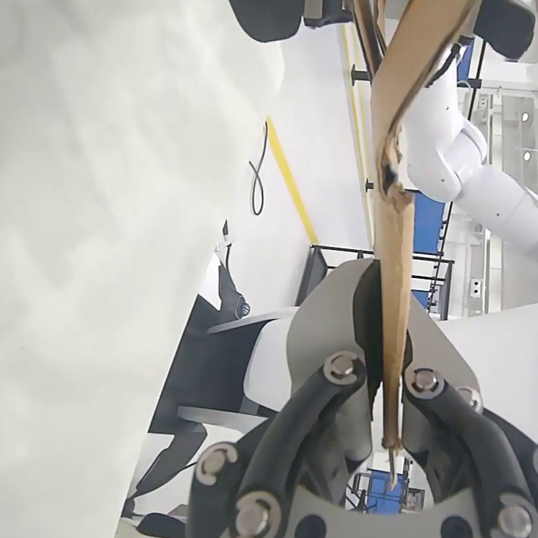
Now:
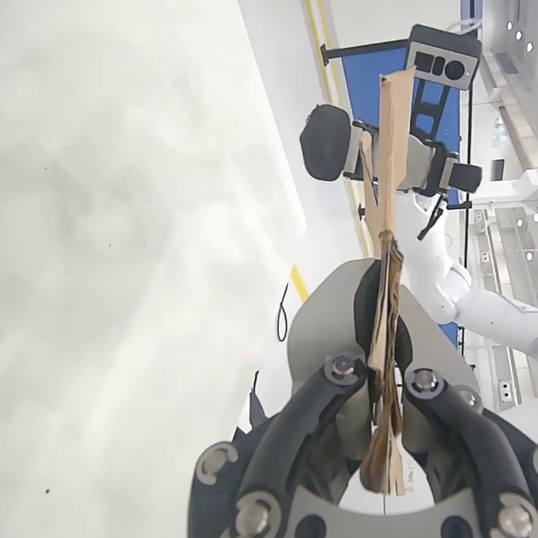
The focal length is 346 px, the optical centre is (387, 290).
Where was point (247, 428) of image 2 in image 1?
[215, 303]
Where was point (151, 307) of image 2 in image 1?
[61, 146]
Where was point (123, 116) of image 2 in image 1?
out of view
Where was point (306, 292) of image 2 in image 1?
[284, 164]
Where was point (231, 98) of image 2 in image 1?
out of view
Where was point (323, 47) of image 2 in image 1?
out of view
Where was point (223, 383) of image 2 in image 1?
[174, 256]
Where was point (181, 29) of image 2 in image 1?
out of view
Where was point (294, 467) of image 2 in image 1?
on the gripper
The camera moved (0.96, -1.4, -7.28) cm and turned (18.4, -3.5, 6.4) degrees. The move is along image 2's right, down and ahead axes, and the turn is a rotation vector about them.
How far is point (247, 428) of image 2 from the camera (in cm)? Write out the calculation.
Match in image 1: (215, 303)
Lens distortion: small
Corrected for the turn = (215, 303) rotated by (-18.4, 3.5, -6.4) degrees = (238, 437)
Shift in x = 238 − 247 = -9 px, too small to triangulate
Depth ≈ 90.7 cm
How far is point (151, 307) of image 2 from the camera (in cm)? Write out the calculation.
Match in image 1: (61, 146)
Lens distortion: too large to triangulate
Depth ≈ 33.3 cm
